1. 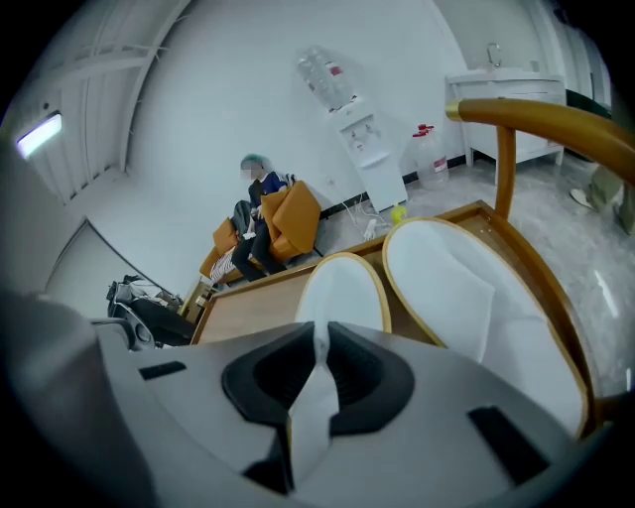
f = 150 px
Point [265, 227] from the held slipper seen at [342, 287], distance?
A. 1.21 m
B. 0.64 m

A

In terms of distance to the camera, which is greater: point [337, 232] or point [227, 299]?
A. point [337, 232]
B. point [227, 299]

A

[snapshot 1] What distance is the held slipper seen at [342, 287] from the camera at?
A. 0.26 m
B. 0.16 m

B

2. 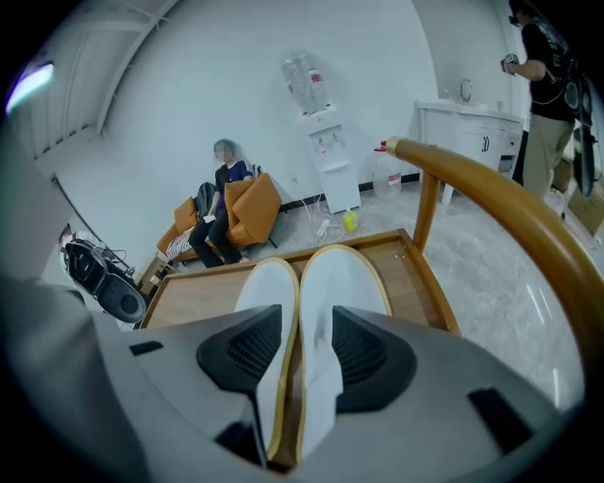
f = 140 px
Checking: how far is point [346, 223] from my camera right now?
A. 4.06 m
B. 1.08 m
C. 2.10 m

B

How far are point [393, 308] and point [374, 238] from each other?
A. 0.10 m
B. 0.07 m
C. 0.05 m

A

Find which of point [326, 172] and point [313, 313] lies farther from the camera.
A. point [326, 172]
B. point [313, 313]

A

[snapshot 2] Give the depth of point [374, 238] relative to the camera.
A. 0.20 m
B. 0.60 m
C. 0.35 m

A

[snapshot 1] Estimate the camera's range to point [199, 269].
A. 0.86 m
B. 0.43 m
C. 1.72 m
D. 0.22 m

C

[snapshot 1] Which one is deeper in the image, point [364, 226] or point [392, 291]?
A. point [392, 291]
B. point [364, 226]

B

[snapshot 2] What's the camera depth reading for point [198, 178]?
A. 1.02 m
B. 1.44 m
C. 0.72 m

B

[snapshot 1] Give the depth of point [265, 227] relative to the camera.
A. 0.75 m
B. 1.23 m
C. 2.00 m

B

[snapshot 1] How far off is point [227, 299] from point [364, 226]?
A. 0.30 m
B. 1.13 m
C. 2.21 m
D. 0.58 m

B

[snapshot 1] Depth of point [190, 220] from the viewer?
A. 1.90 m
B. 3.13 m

A

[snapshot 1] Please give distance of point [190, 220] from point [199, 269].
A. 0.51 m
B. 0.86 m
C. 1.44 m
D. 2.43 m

B

